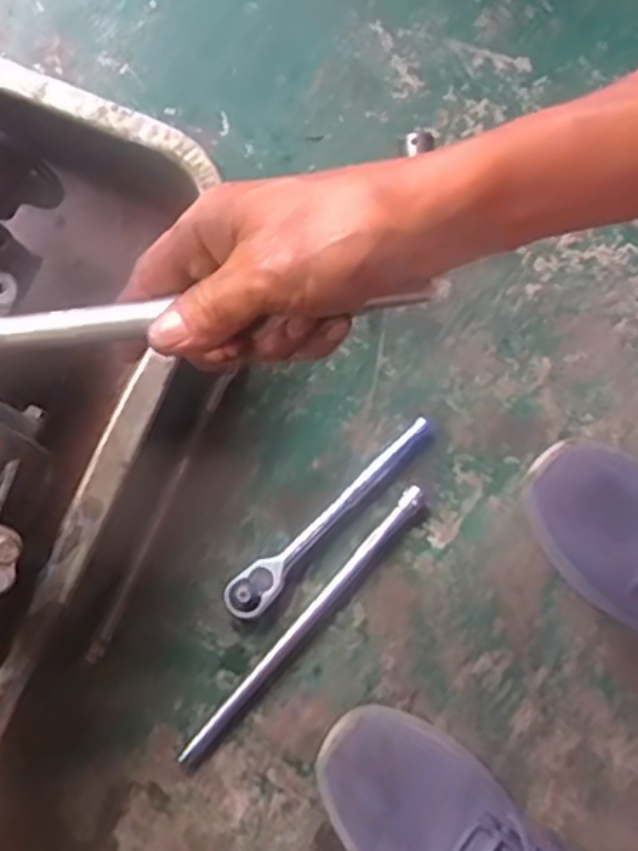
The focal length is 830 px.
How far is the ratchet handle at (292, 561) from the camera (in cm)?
60.4
